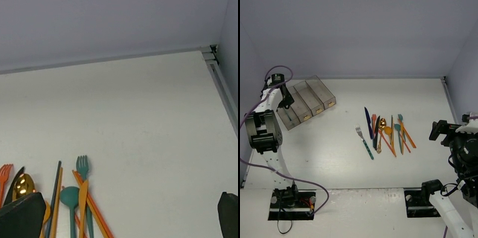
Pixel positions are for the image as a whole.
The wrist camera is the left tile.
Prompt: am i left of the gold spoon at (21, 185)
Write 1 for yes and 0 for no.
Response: 0

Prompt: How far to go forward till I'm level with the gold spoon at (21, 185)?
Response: 0.214 metres

